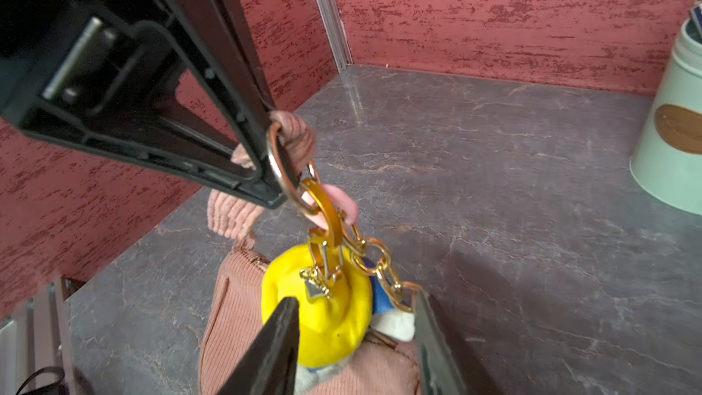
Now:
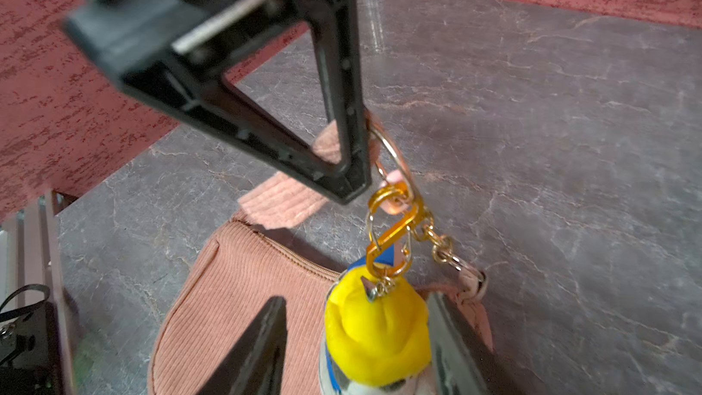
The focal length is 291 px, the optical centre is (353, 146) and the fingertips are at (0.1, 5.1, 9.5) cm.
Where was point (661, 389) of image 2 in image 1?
[587, 385]
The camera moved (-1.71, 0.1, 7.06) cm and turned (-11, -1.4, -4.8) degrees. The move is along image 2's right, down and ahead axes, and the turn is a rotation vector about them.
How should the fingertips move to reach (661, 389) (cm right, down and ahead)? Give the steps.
In image 1: (587, 385)
Lens distortion: small
Corrected for the turn = (587, 385) rotated by (11, 1.4, 4.8) degrees = (551, 322)
Shift in x = 551 - 661 = -110 px
Pixels from centre = 551 - 353 = 198 px
Depth = (focal length * move right - pixels from centre * move ahead) / shift = (291 * (-1.71) - 198 * 7.06) / (-110) = (-497.61 - 1397.88) / (-110) = -1895.49 / (-110) = 17.2 cm
Right of the camera ~ 18.3 cm
Down from the camera ~ 13.4 cm
Offset = (right, down, depth) - fingertips = (18.3, 13.4, 17.2) - (0.1, 5.1, 9.5) = (18.2, 8.3, 7.7) cm
Between the fingers? no
